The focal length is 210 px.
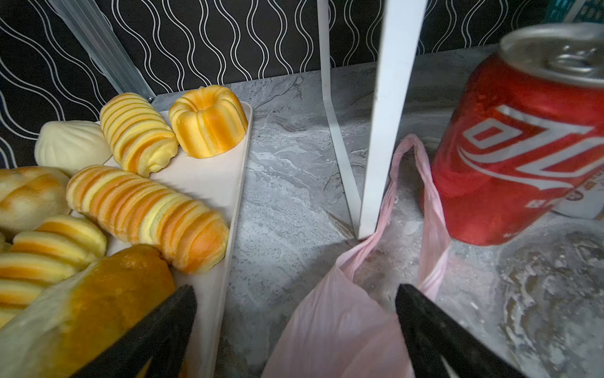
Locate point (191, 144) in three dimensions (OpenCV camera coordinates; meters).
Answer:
(-0.120, -0.034, 0.239)

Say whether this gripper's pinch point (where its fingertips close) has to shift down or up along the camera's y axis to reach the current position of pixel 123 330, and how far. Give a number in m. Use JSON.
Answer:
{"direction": "down", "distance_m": 0.020}

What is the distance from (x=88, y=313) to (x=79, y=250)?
87 mm

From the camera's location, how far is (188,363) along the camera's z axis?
127 millimetres

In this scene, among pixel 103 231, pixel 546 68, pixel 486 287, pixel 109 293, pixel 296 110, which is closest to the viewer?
pixel 546 68

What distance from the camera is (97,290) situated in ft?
0.37

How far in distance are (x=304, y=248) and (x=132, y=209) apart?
0.14 meters

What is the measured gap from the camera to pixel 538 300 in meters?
0.13

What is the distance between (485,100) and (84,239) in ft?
0.92

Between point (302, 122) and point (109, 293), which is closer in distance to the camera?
point (109, 293)

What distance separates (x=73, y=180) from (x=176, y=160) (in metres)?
0.09

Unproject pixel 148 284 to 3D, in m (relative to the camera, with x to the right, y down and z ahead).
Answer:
(-0.093, 0.063, 0.132)

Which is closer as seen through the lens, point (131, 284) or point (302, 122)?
point (131, 284)

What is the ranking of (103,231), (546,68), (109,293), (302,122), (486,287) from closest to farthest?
(546,68), (109,293), (486,287), (103,231), (302,122)

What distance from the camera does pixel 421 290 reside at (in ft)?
0.45

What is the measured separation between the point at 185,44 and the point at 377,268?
0.44 meters

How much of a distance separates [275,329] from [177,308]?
0.08 meters

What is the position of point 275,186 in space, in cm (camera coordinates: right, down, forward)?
(-2.1, 0.9, 21.3)

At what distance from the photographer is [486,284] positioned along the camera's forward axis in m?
0.14

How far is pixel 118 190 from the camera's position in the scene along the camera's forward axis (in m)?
0.19

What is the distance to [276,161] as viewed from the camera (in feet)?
0.78

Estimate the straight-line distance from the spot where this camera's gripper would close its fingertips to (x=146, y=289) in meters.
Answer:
0.10

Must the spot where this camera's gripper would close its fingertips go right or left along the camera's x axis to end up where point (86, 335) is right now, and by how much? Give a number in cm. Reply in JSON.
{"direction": "left", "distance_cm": 9.6}

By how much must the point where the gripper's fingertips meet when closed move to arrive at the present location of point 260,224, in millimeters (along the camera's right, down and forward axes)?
(-31, -11, 93)

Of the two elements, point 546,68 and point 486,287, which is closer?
point 546,68

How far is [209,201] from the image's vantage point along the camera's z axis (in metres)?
0.21

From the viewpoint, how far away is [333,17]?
0.35 meters
